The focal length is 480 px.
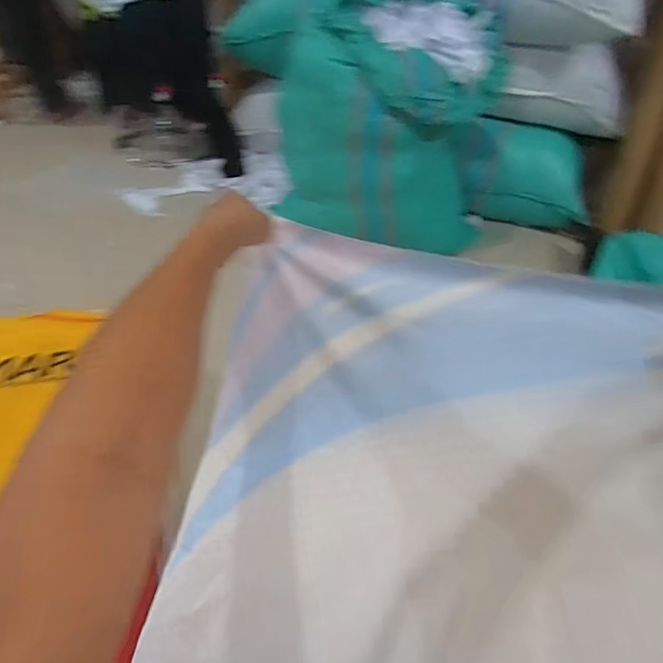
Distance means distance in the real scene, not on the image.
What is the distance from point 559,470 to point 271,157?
1.456m

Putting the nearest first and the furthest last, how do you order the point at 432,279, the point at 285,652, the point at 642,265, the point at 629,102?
the point at 285,652
the point at 432,279
the point at 642,265
the point at 629,102

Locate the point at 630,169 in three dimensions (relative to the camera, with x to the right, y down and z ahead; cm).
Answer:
(91.0, -49.3, 150.6)

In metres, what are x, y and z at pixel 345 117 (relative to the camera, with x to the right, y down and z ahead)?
(0.033, -0.541, 1.232)

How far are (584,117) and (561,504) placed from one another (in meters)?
1.372

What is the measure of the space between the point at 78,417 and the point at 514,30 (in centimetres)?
157.5

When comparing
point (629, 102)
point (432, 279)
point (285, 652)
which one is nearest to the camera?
point (285, 652)

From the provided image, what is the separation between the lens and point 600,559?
479 mm

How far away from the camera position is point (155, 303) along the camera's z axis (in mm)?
291

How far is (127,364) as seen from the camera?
0.246 metres

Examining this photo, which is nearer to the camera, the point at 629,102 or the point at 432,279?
the point at 432,279

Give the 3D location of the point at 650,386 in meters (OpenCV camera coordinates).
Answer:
(0.335, 0.058, 0.518)

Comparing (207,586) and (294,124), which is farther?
(294,124)

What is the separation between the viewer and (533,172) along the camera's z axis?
4.833 ft

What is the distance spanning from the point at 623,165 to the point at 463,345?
4.394 feet

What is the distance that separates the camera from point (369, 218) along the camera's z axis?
1296mm

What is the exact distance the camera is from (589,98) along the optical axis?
4.756 ft

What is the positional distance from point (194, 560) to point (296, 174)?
117.6 cm

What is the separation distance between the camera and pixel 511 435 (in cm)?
53.4

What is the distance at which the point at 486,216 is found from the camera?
4.935 ft

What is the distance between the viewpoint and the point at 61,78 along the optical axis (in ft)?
7.260

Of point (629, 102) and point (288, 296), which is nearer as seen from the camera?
point (288, 296)

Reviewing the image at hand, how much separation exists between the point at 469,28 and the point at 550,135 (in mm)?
428
